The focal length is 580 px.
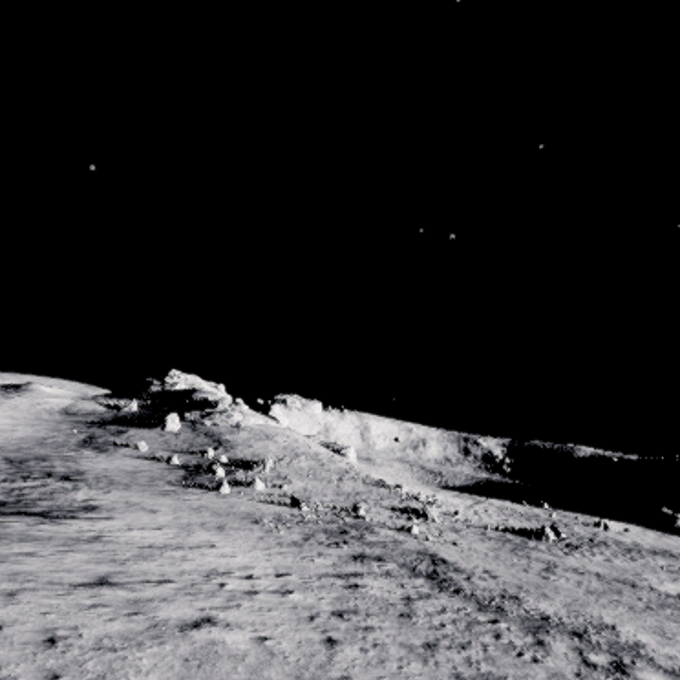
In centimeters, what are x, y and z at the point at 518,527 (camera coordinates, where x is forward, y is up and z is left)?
(6336, -2034, -1844)

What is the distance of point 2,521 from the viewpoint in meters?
19.7

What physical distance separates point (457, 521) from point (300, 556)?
35.9 metres

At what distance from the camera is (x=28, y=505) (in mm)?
27185

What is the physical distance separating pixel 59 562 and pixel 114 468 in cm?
4332

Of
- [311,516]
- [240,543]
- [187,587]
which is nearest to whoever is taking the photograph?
[187,587]

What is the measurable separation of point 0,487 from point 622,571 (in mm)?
42214

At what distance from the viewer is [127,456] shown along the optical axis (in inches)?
2600

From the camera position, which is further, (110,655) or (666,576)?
(666,576)

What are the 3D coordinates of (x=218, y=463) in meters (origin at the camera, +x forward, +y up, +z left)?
(63.99, -14.28, 13.93)

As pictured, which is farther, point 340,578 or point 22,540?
point 340,578

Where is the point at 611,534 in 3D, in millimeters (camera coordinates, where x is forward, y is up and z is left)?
(74559, -24510, -32790)

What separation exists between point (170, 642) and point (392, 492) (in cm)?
6114

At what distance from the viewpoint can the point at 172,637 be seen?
10.5 m

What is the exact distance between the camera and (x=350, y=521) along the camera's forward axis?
43.7 m

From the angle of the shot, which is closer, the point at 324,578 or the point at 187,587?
the point at 187,587

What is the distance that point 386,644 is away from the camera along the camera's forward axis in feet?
44.8

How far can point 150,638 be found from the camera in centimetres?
1010

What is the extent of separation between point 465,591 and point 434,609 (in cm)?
552

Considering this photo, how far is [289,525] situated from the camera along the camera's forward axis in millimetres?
35794

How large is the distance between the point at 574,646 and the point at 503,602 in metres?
5.39

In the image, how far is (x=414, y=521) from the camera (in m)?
52.3

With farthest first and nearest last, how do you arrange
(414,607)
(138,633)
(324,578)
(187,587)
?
(324,578), (414,607), (187,587), (138,633)
